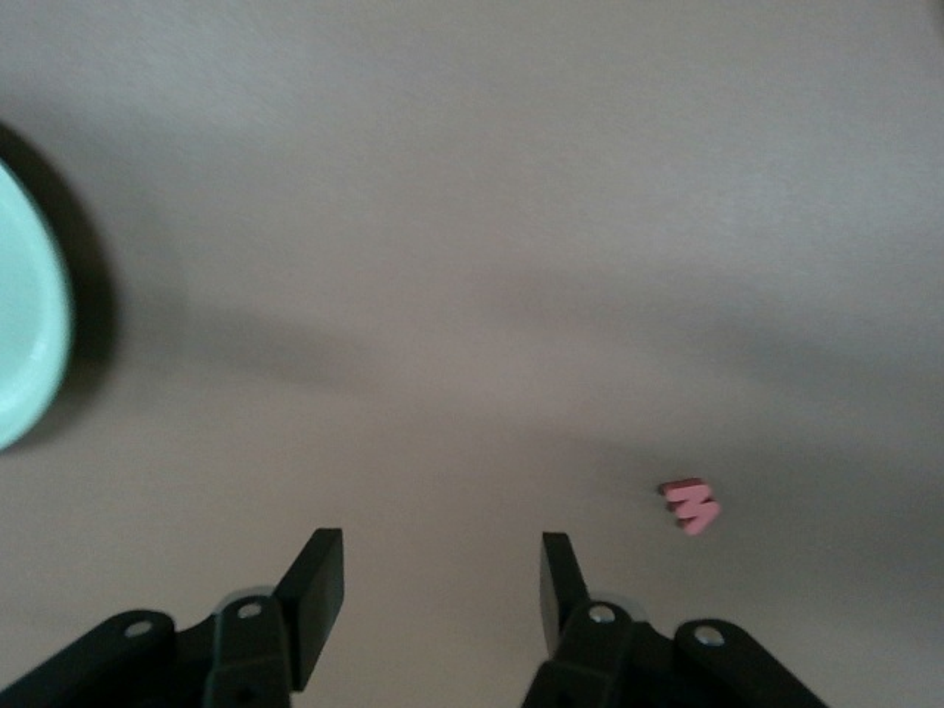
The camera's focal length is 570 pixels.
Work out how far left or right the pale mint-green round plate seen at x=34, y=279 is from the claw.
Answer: 0.221 meters left
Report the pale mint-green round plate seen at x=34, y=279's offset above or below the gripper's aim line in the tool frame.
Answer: 0.093 meters up
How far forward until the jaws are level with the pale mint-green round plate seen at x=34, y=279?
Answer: About 0.140 meters
